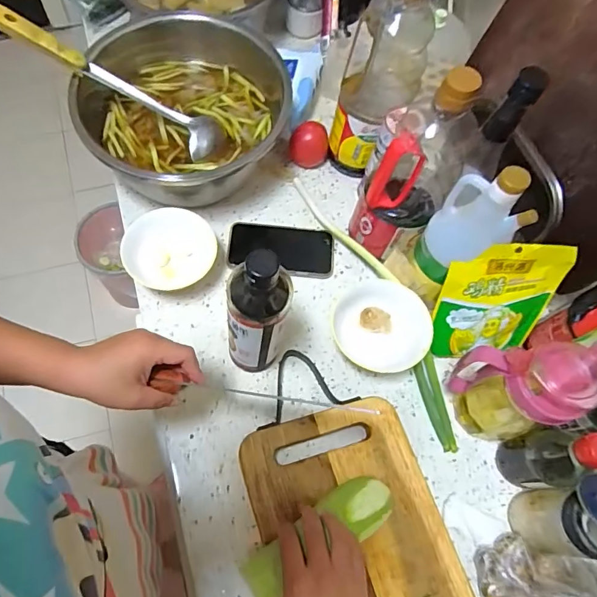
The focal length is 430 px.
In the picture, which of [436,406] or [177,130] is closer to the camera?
[436,406]

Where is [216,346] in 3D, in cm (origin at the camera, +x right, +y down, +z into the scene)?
(-11.4, 6.7, 56.8)

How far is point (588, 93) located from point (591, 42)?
49mm

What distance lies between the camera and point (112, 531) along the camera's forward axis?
1.109 feet

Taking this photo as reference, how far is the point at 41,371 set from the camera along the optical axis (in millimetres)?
353

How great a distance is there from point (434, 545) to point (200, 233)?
47.9cm

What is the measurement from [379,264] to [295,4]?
1.831 feet

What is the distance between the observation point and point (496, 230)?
504 mm

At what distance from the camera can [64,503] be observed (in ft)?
0.788

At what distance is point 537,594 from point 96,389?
480 millimetres

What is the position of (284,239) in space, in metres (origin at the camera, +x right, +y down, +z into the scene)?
(-0.032, -0.104, 0.818)

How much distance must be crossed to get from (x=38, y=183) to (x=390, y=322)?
1.648 meters

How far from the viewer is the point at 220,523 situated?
0.479 m

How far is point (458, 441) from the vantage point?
560 millimetres

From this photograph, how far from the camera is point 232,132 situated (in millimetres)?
660

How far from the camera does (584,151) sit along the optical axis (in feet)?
1.784

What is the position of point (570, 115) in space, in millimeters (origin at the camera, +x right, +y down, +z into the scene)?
(295, -197, 549)

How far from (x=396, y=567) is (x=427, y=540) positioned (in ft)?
0.152

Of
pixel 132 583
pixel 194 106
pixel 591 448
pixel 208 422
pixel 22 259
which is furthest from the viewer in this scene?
pixel 22 259

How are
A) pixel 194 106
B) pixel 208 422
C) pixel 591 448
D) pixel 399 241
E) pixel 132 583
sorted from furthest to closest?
pixel 194 106
pixel 399 241
pixel 208 422
pixel 591 448
pixel 132 583

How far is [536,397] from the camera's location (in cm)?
45.2

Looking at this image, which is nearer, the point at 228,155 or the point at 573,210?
the point at 573,210
